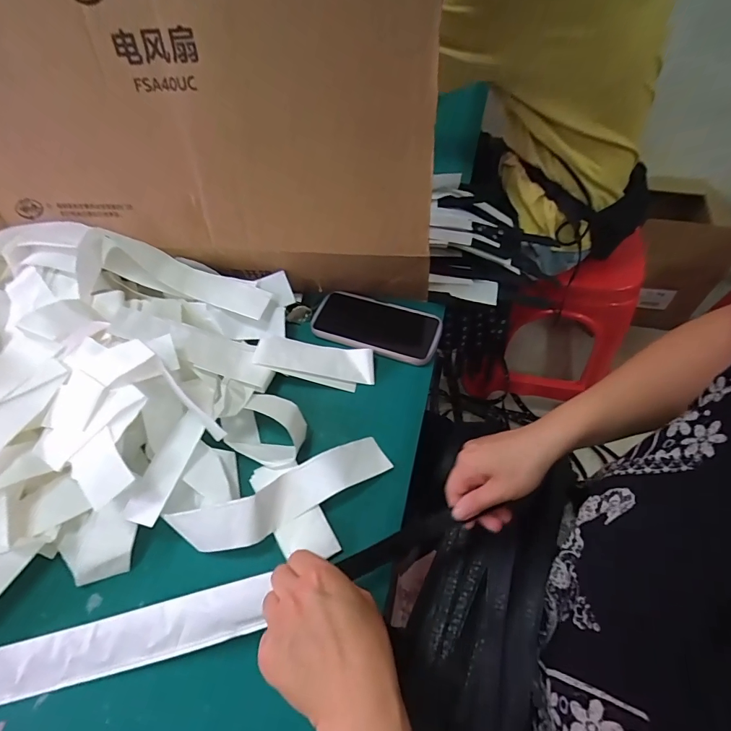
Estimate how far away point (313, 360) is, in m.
0.493
